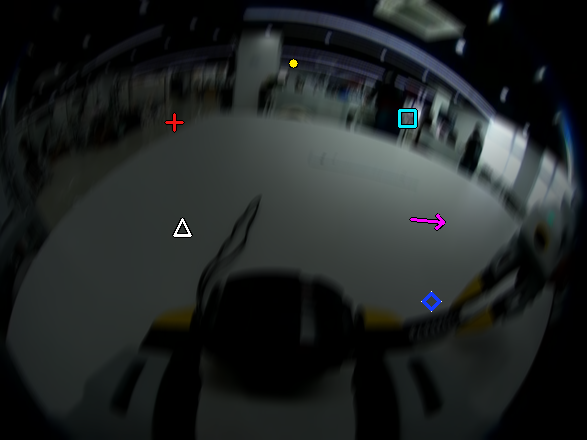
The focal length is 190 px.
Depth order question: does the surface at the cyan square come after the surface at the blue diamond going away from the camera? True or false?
true
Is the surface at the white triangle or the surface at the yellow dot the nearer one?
the surface at the white triangle
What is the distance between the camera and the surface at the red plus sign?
3.399 m
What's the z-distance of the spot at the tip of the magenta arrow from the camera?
0.298 m
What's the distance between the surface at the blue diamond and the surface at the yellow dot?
6.682 m
